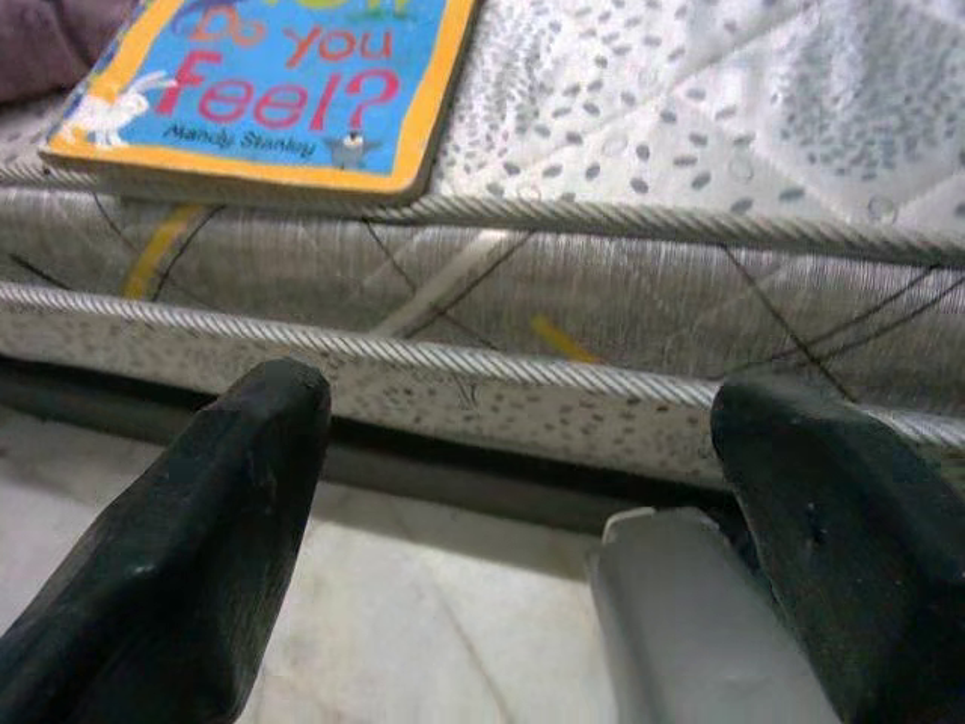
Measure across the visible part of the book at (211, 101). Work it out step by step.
Real size ~ 17.2 cm
Edges: (71, 101), (447, 101)
Size in pixels = 447 - 71 = 376 px
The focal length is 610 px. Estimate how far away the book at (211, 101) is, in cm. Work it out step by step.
Depth = focal length * real size / size in pixels = 610 * 17.2 / 376 = 27.9 cm
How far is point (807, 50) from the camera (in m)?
0.227
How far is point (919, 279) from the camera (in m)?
0.189
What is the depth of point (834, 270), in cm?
19.7
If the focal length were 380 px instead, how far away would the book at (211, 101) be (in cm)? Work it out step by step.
Depth = focal length * real size / size in pixels = 380 * 17.2 / 376 = 17.4 cm
